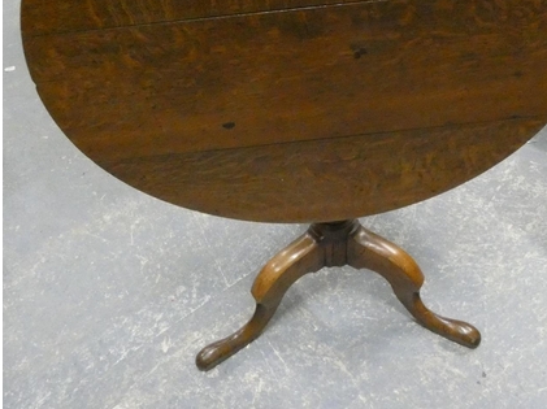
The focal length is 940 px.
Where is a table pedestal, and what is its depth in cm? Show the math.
Position in the image: (337, 256)
Opposite edges: (199, 352), (422, 274)
Apparent span = √((422 − 199)² + (352 − 274)²) = 236 px
Real span ≈ 46.7 cm
Distance = focal length × real span / apparent span = 940 × 46.7 / 236 = 186.0 cm
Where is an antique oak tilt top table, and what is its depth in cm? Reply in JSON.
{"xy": [317, 13], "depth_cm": 134.5}
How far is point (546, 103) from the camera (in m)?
1.480
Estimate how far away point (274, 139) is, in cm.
145.7
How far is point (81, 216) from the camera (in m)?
2.258
